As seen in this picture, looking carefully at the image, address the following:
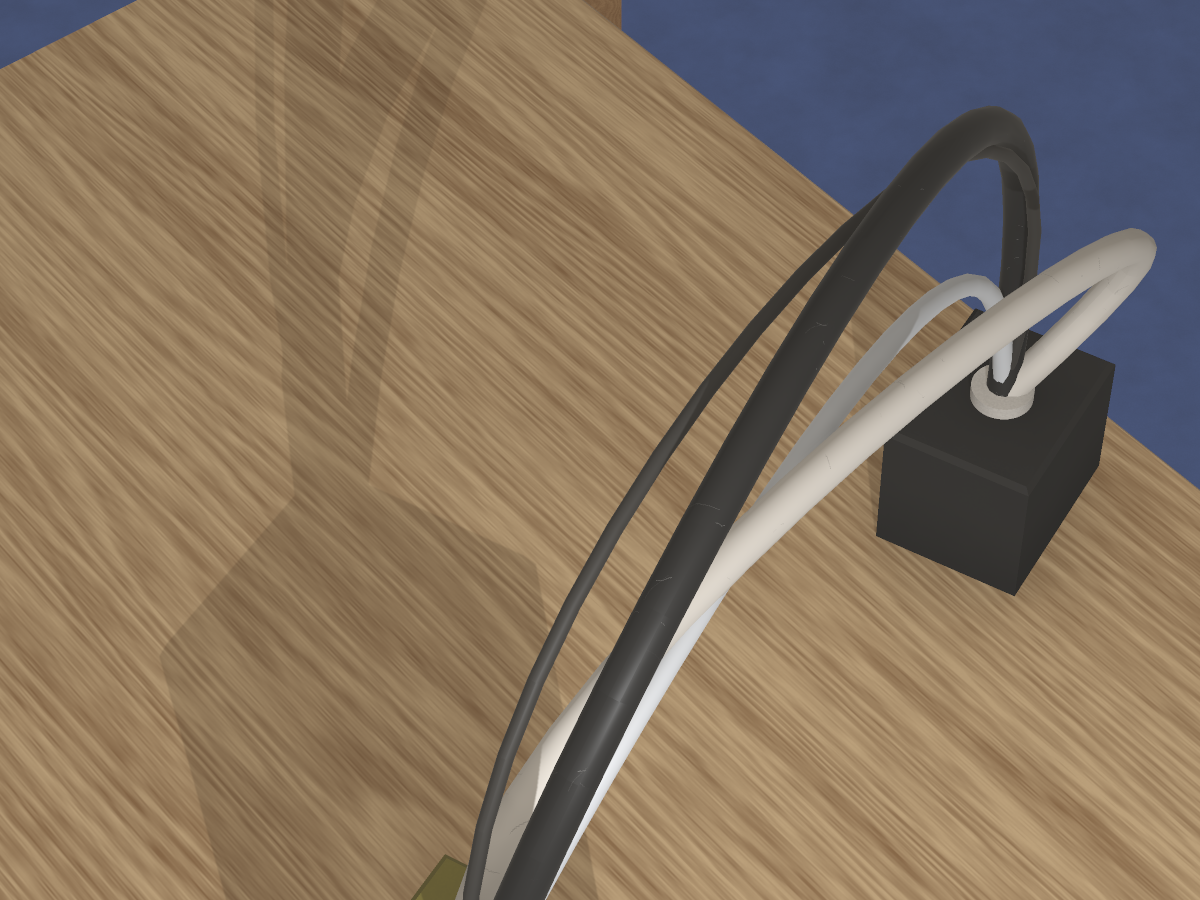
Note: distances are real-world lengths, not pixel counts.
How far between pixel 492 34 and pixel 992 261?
897 millimetres

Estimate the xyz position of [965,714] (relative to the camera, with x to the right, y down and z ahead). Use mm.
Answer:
(126, 91, 1065)

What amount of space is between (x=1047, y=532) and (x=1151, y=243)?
154 millimetres

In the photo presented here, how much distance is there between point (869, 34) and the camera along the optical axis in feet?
7.54

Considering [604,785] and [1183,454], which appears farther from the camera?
[1183,454]

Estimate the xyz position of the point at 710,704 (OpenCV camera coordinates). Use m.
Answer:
(0.038, 0.088, 1.069)

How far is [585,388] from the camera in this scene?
1.17 meters

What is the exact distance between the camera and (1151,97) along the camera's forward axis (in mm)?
2249

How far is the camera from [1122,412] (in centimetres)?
204.5

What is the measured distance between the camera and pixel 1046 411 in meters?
1.08

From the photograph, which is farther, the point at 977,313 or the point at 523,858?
the point at 977,313

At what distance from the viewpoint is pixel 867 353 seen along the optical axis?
0.89 metres

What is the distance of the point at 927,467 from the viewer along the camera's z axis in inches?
42.26

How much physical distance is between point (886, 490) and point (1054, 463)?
0.06 m

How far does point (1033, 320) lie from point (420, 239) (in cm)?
37.9

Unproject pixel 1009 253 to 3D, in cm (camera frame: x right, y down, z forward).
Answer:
(13.7, -6.6, 103.2)

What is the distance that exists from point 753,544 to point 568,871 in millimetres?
236

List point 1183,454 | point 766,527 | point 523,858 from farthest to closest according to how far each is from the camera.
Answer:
point 1183,454
point 766,527
point 523,858

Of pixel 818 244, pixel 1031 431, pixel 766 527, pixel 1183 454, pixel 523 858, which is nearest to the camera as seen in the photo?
pixel 523 858

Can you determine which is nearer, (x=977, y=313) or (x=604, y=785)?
(x=604, y=785)

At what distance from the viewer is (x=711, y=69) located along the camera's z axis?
7.463ft

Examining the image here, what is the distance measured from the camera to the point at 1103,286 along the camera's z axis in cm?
103.6

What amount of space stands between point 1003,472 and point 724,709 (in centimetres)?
12.6
